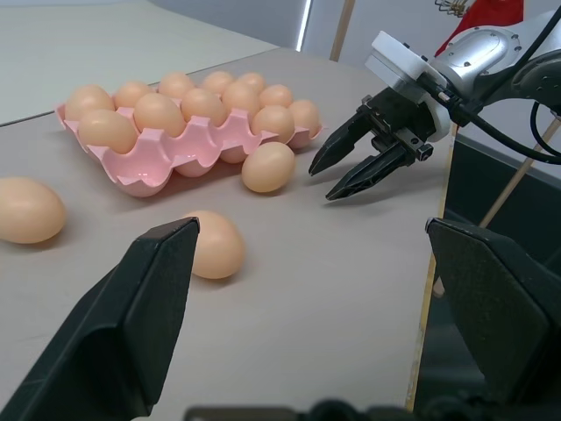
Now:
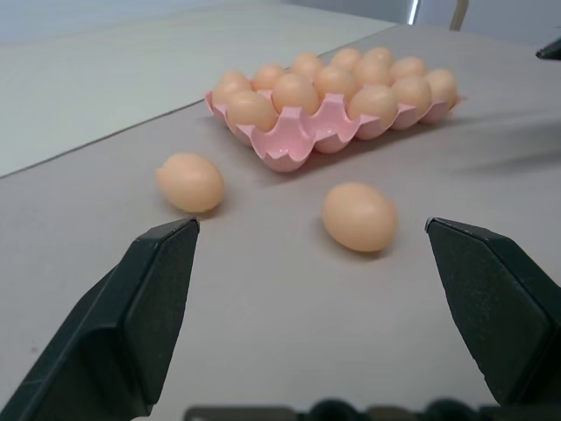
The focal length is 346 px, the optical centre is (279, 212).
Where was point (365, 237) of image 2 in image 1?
[213, 266]
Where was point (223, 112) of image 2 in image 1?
[75, 130]
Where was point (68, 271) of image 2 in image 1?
out of view
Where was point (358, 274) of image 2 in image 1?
[207, 304]
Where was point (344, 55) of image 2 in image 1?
[217, 77]
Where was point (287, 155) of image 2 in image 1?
[140, 181]
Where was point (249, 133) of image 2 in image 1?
[100, 156]
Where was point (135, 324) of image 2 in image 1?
on the gripper
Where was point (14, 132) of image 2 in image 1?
out of view
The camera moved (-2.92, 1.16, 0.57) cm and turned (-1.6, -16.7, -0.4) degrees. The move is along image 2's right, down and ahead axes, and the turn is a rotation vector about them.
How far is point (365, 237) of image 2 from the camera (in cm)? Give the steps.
Same point in image 1: (213, 266)
Lens distortion: small
With the camera's turn undone = (213, 266) rotated by (1.6, 16.7, 0.4) degrees = (314, 255)
Parallax in x = 314 − 365 = -51 px
Pixels from centre = 314 − 279 = 35 px
Depth = (focal length × move right − pixels from centre × move ahead) ÷ parallax = (346 × (-2.92) − 35 × 0.57) ÷ (-51) = (-1010.32 − 19.95) ÷ (-51) = -1030.27 ÷ (-51) = 20.2 cm
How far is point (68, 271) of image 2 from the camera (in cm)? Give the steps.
Same point in image 1: out of view, so can't triangulate
Depth by eye ≈ 19.8 cm
